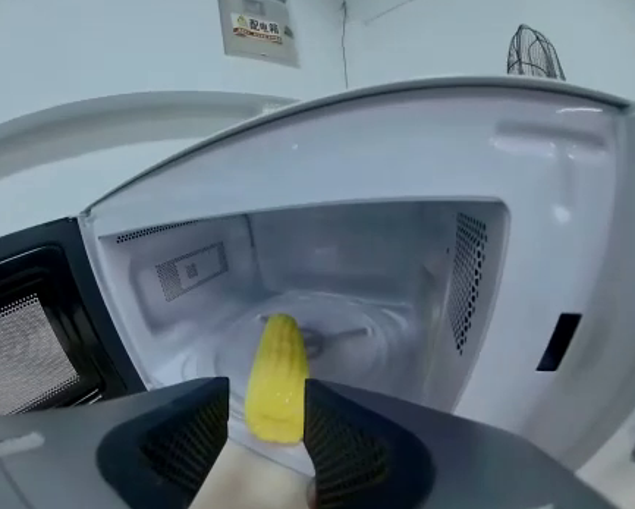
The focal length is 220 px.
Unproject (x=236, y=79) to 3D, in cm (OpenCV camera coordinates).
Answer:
(-33.3, -82.9, 85.5)

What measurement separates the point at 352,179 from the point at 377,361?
0.226 metres

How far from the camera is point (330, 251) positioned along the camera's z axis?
38.4 cm

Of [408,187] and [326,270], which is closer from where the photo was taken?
[408,187]

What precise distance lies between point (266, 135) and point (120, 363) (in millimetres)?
290

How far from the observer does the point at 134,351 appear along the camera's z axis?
0.625 feet

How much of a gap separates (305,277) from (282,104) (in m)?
1.106

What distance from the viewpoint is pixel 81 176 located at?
57.2 cm

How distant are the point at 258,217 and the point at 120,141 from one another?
0.867m

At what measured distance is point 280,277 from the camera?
0.433 metres

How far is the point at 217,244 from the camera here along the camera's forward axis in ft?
1.176

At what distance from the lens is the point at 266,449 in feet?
0.502

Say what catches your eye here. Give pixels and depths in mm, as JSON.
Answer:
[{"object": "corn", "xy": [279, 367], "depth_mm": 155}]

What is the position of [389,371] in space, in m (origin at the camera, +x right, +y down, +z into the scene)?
(0.080, 0.122, 0.218)

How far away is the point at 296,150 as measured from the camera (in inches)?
2.78

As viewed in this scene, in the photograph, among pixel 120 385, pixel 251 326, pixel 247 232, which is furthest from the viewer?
pixel 247 232

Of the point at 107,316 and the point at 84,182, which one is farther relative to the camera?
the point at 84,182

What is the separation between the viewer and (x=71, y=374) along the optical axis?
131mm
